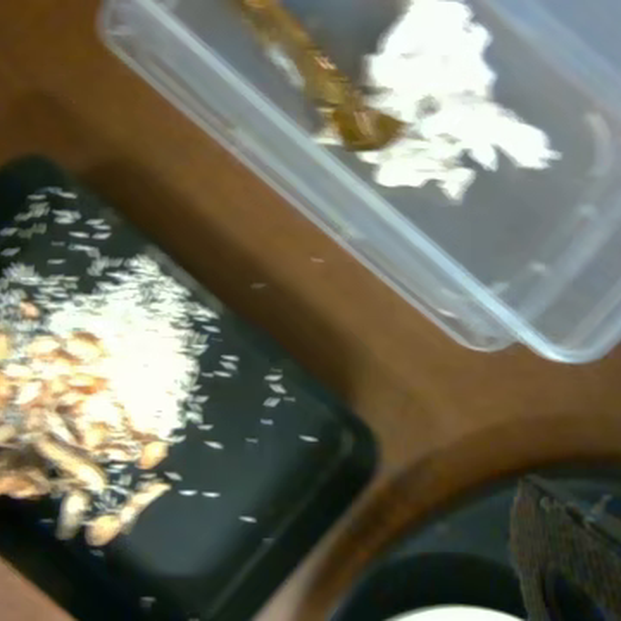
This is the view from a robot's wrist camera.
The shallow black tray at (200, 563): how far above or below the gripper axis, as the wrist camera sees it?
Down: 21.7 cm.
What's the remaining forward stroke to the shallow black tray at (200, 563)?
Approx. 17.0 cm.
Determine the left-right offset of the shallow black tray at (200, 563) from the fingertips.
Left: 2.6 cm.
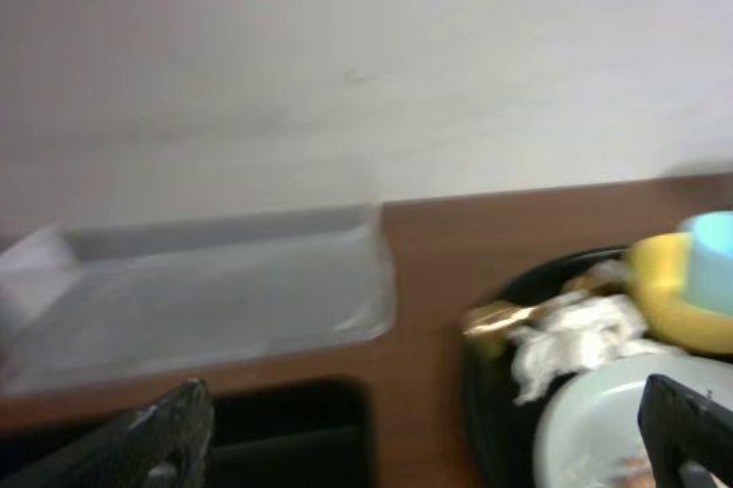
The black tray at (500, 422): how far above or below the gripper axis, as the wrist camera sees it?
Down: 16.2 cm.
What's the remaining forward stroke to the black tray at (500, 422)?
Approx. 14.0 cm.
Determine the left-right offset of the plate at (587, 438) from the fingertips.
Right: 9.7 cm.
